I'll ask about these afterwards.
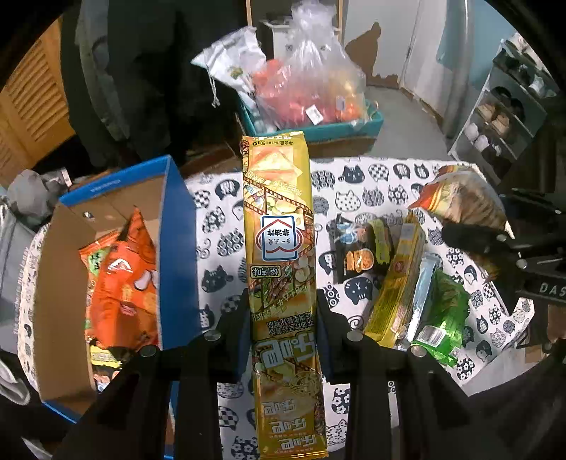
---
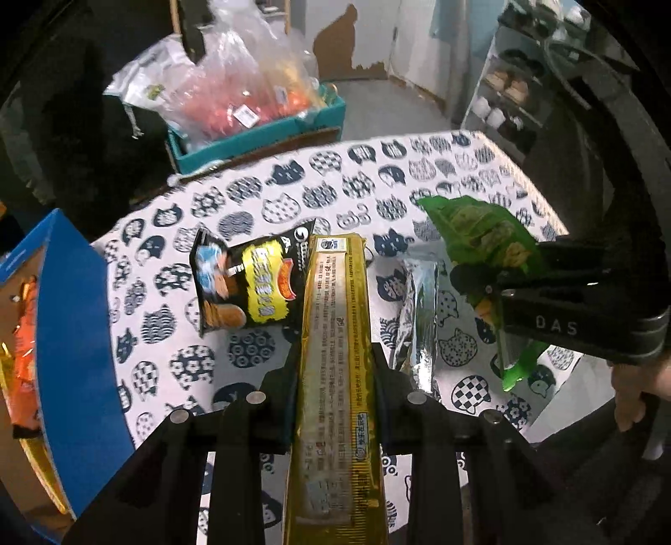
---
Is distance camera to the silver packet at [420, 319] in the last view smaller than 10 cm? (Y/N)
N

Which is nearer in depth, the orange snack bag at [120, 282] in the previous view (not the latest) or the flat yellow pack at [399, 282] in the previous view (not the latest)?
orange snack bag

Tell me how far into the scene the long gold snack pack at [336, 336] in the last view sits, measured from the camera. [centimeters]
10.9

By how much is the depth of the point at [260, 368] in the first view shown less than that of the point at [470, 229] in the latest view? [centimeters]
4.8

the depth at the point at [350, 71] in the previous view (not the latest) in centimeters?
37.3

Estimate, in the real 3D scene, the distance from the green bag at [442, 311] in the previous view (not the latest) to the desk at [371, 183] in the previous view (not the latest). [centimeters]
23.0

